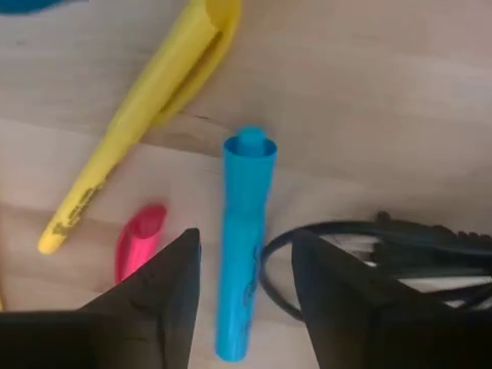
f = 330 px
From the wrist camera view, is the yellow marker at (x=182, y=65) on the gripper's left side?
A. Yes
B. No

A

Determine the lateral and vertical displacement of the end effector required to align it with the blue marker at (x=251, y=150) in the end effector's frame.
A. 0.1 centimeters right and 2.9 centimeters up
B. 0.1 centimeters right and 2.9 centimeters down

A

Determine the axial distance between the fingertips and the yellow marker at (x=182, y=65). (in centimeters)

0.8 centimeters.

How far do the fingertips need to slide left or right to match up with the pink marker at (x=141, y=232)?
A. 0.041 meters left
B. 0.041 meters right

A

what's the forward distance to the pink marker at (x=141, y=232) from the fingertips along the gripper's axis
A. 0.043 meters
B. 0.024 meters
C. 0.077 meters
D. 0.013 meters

B

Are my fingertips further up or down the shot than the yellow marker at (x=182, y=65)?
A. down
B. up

A

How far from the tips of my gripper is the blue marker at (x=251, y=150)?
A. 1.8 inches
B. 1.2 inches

B

